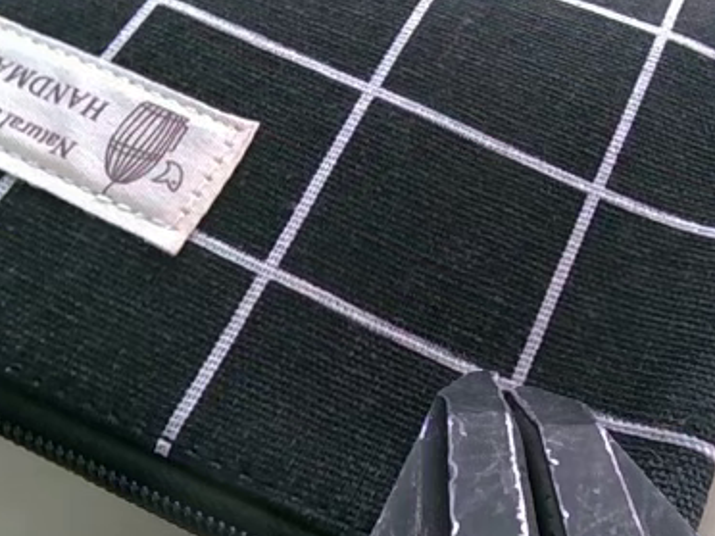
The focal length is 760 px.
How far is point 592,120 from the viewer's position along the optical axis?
0.402 feet

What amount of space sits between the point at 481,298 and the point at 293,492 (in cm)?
3.8

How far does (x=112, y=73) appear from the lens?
0.424ft

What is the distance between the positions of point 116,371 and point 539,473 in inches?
2.28

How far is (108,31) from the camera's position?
13.4cm

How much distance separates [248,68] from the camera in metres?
0.129

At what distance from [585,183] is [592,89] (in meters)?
0.019

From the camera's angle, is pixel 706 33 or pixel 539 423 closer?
pixel 539 423

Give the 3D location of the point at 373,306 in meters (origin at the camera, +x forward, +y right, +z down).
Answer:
(0.107, 0.003, 0.005)

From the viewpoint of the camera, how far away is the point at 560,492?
0.066 m

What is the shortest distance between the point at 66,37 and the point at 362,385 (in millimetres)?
79

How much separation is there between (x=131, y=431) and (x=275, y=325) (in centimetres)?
2.3

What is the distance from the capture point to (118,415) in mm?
98

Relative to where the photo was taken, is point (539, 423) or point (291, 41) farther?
point (291, 41)

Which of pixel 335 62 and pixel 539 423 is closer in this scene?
pixel 539 423

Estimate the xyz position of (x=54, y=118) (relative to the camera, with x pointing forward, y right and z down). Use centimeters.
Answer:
(12.4, -4.6, -2.3)

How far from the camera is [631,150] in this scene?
0.119 m

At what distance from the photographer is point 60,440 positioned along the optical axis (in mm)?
100

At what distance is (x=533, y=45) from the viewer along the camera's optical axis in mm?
131

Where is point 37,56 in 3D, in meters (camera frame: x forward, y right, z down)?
(0.131, -0.051, -0.034)
